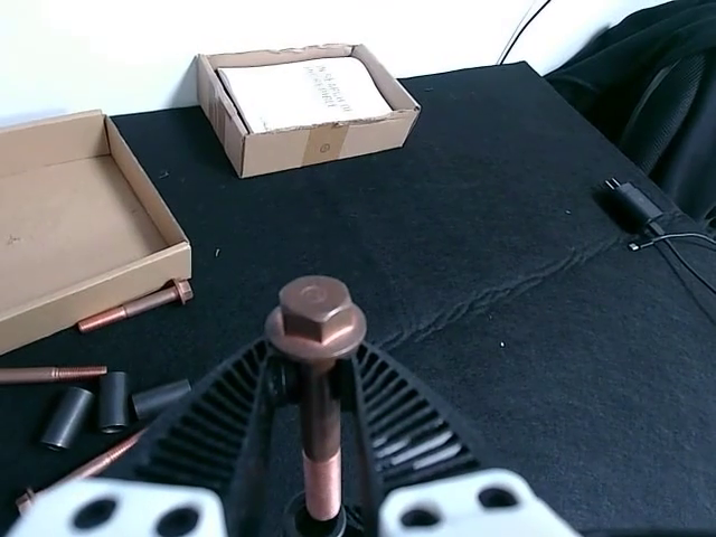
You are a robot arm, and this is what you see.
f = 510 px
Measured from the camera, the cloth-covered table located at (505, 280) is 43.3 cm away.
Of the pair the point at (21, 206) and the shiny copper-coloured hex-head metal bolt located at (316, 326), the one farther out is the point at (21, 206).
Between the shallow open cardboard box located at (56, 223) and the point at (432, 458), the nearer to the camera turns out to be the point at (432, 458).
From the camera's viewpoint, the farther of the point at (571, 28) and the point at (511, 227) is the point at (571, 28).
